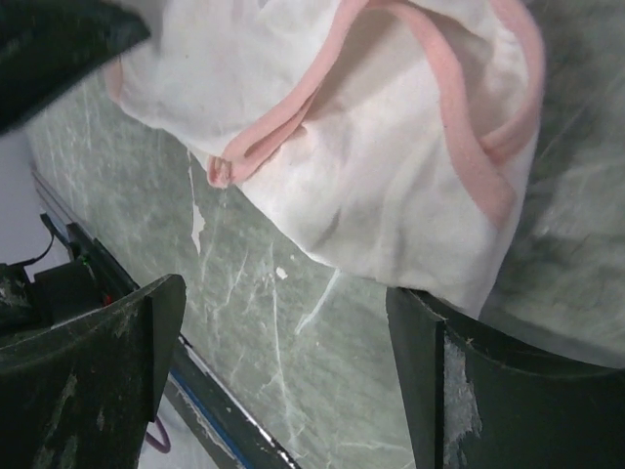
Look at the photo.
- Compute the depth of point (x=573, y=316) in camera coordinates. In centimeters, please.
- Around 11.0 centimeters
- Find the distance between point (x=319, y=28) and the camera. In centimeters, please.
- Around 13.2 centimeters
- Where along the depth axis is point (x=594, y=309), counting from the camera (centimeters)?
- Around 10.6 centimeters
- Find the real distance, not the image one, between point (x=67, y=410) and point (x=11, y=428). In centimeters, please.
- Around 1.5 centimeters
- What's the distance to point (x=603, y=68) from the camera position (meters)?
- Around 0.090 meters
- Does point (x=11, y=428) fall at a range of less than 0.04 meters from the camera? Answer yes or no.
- No
